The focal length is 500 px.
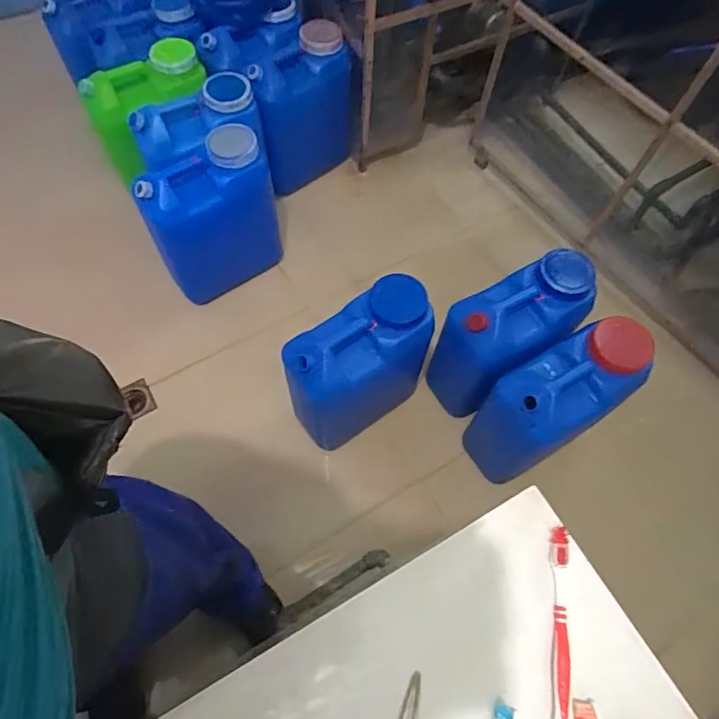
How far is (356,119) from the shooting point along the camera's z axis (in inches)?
63.28

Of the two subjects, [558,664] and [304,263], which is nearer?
[558,664]

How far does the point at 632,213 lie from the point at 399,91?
81.2cm

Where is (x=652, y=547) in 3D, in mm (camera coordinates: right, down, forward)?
(719, 460, 1237)

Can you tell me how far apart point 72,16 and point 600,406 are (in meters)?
1.76

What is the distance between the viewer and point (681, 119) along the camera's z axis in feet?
3.85

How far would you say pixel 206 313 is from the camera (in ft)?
4.87

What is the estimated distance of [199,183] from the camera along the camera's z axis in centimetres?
121.8

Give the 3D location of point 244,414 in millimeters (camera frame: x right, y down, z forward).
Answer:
(-308, 149, 1353)

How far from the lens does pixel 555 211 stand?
1686mm

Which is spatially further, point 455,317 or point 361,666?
point 455,317

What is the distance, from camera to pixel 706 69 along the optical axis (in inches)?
41.49

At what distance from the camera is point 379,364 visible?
105.0 centimetres

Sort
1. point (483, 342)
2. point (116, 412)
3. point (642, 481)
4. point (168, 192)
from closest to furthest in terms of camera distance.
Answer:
point (116, 412), point (483, 342), point (168, 192), point (642, 481)

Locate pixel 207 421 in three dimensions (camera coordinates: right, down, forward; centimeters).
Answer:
(-40.4, 16.3, 133.8)

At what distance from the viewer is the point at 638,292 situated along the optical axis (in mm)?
1570

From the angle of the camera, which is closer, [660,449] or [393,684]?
[393,684]

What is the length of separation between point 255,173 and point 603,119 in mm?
1118

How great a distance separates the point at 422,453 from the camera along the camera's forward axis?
1579 mm

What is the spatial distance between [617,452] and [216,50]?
156.2cm

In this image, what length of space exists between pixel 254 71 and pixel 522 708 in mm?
1474

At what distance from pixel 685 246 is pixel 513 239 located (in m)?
0.50

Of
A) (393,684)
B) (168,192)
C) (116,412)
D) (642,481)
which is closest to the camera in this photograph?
(393,684)
